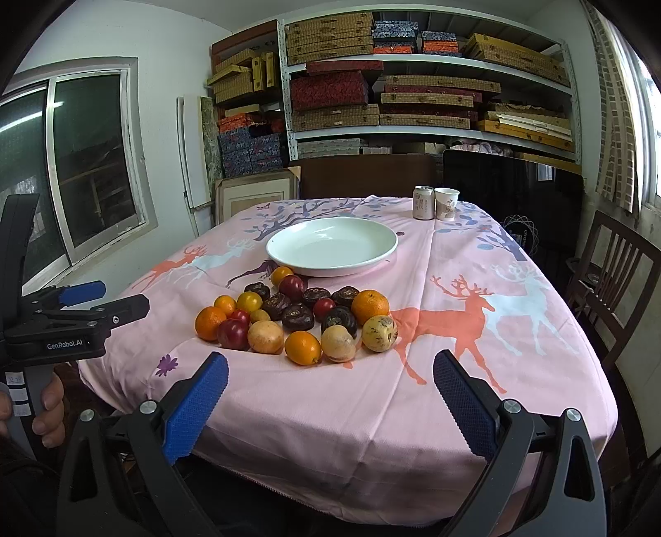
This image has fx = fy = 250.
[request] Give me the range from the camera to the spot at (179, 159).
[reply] about 1.314m
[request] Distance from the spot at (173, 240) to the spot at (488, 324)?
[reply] about 1.698m
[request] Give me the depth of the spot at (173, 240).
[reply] about 1.405m
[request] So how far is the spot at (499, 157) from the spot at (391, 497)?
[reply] about 1.496m
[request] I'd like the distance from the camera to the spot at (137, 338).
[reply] about 0.299m
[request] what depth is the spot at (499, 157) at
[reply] about 1.037m
